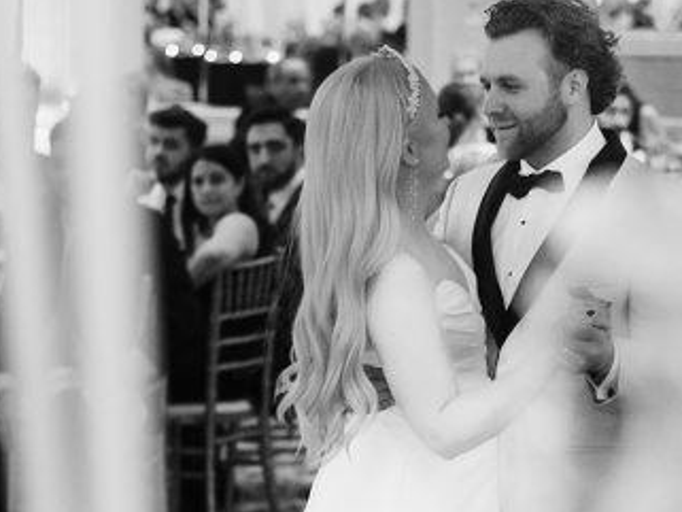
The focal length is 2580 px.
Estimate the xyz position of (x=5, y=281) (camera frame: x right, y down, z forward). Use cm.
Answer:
(-15, 1, 118)

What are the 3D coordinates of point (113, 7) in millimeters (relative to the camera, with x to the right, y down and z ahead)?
(-93, -102, 1059)

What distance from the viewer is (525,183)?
3.51m

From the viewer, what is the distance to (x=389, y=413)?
10.8ft

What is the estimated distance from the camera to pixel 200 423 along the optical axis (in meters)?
7.27

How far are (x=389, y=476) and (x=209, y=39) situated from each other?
11.6 metres

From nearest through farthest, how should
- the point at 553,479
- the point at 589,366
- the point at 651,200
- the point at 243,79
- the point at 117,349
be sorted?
the point at 117,349, the point at 651,200, the point at 589,366, the point at 553,479, the point at 243,79

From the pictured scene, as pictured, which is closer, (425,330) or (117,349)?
(117,349)

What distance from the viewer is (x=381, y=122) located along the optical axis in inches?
119

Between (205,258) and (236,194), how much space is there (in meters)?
0.33

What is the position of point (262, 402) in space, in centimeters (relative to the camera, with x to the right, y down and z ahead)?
(-23, 43, 750)

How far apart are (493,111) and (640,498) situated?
7.57 feet

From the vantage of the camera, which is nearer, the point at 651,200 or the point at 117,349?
the point at 117,349

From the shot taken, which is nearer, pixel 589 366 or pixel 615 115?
pixel 589 366

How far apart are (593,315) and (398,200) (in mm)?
824

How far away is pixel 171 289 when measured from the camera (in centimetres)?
703

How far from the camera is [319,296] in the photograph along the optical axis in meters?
3.12

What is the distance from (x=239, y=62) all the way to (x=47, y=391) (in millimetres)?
13495

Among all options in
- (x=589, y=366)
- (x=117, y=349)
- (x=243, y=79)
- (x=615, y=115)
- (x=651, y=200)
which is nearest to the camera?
(x=117, y=349)

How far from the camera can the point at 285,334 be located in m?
5.89

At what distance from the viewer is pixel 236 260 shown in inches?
294

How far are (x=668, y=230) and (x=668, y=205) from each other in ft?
0.40

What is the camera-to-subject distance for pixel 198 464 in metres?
7.70
